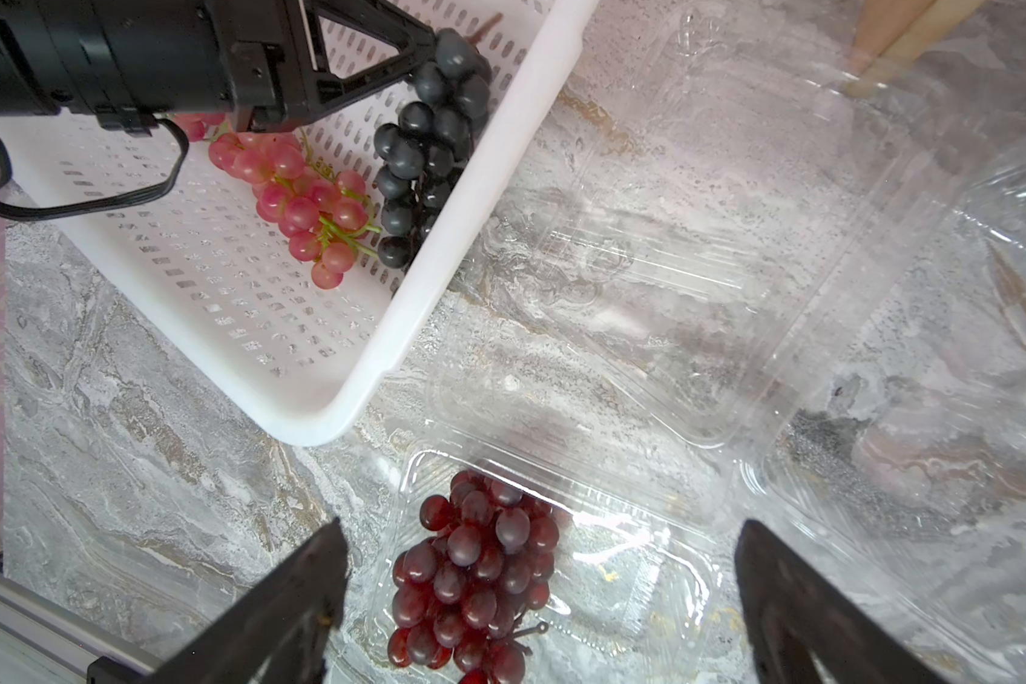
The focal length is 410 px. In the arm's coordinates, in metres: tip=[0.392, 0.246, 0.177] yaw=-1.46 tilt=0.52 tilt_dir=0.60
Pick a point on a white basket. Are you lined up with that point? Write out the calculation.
White basket: at (184, 269)
Going straight down, the gripper lands at: (605, 399)
Error right in the picture ≈ -0.226 m
Error up in the picture ≈ 0.072 m
Picture right, in the arm's axes = (cos(yaw), sin(yaw)) = (cos(-1.46), sin(-1.46)) = (0.111, -0.994)
Picture up, in the arm's axes = (-sin(yaw), cos(yaw)) = (0.994, 0.111)
Move = error right × picture right + error up × picture up = -0.226 × (0.111, -0.994) + 0.072 × (0.994, 0.111) = (0.046, 0.233) m
New position = tip + move = (0.392, 0.246) + (0.046, 0.233) = (0.438, 0.479) m
Distance to move = √(0.046² + 0.233²) = 0.237 m
Lined up (within 0.02 m)? 0.237 ≥ 0.02, so no
